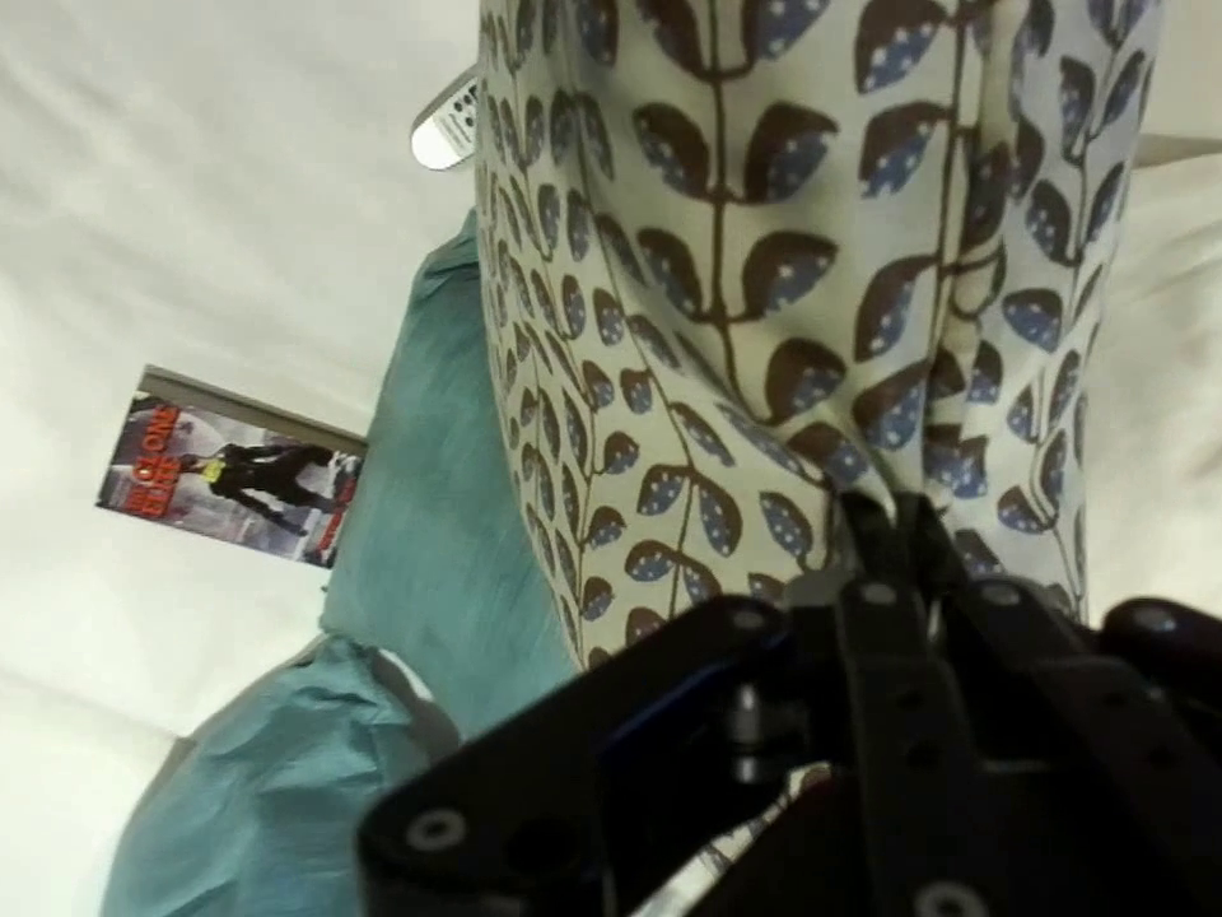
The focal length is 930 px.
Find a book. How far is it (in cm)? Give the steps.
Location: (236, 473)
Edge pixels: (212, 538), (254, 402)
Apparent size = √((254 - 212)² + (538 - 402)²) = 142 px
Physical size ≈ 10.9 cm
Distance from the camera = focal length × physical size / apparent size = 930 × 10.9 / 142 = 71.4 cm
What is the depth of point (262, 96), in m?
0.610
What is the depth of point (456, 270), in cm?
67.5
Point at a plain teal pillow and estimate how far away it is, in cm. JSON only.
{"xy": [439, 594], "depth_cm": 64.5}
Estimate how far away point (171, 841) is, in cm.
76.7
